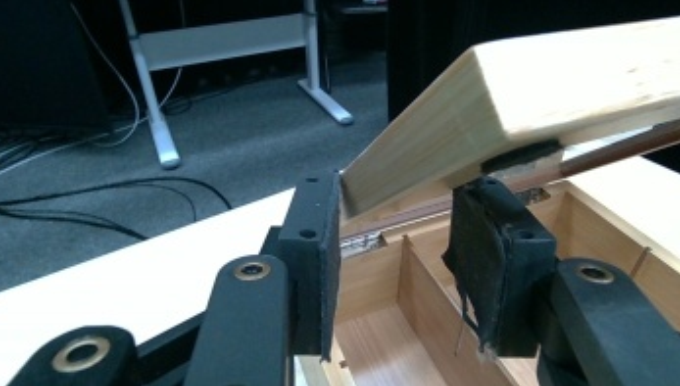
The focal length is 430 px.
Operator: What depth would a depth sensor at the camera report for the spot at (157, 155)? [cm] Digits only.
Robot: 176.3
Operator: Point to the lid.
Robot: (610, 75)
